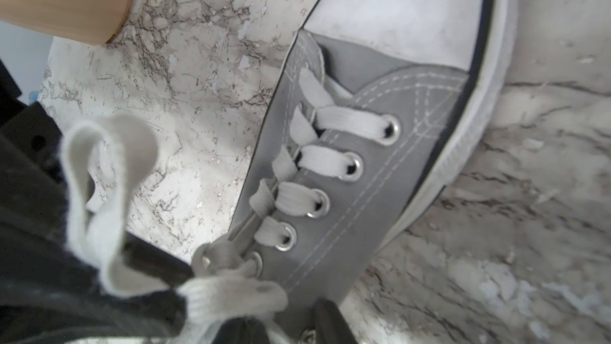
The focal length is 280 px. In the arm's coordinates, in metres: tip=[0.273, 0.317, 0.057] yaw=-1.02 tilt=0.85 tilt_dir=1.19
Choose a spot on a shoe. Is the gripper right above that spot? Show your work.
Shoe: at (398, 59)
Spot straight below the gripper: (336, 289)
Error right in the picture ≈ 0.044 m
Error up in the picture ≈ 0.081 m
Picture right, in the arm's axes = (cos(yaw), sin(yaw)) = (cos(-1.02), sin(-1.02)) = (0.523, -0.852)
Picture up, in the arm's axes = (-sin(yaw), cos(yaw)) = (0.852, 0.523)
Move = error right · picture right + error up · picture up = 0.044 · (0.523, -0.852) + 0.081 · (0.852, 0.523) = (0.092, 0.005) m
New position = tip + move = (0.273, 0.317) + (0.092, 0.005) = (0.365, 0.322) m
Distance to move = √(0.092² + 0.005²) = 0.092 m
Lined up (within 0.02 m)? 0.092 ≥ 0.02, so no
